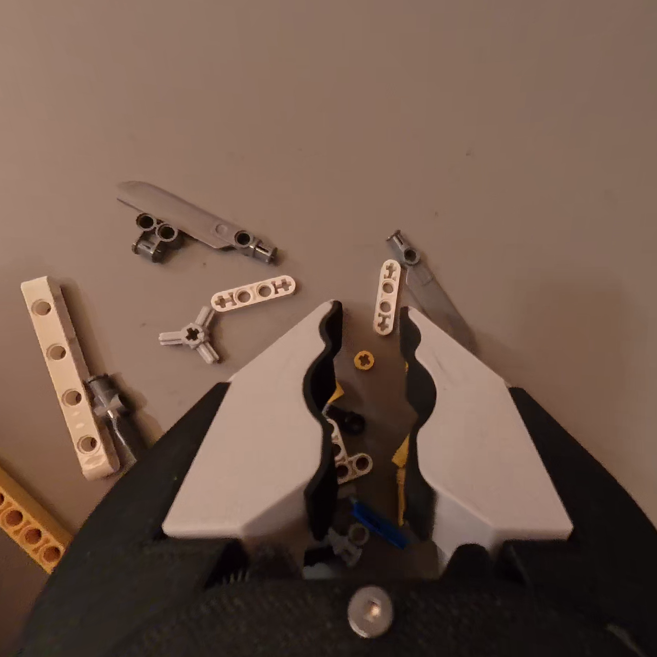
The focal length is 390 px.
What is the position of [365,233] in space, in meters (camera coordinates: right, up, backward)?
(0.018, 0.039, -0.164)

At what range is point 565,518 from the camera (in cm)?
5.9

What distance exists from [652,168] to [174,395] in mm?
244

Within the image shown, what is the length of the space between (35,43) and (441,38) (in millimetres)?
168

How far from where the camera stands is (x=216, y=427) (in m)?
0.086

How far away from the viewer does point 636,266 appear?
167 mm

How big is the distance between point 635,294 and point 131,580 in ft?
0.690

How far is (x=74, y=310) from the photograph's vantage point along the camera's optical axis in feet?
0.498

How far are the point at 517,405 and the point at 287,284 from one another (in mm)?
100

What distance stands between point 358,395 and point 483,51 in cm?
17.5

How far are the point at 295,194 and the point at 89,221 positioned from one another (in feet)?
0.252

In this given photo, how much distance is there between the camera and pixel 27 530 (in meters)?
0.130

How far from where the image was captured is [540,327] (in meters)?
0.159

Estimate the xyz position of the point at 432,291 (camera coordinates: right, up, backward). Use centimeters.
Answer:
(4.6, 1.5, -16.0)

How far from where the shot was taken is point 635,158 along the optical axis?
179mm

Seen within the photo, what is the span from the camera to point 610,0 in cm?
19.6

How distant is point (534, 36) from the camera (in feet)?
0.619

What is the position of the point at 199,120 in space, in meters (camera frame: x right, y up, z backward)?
(-0.049, 0.083, -0.169)
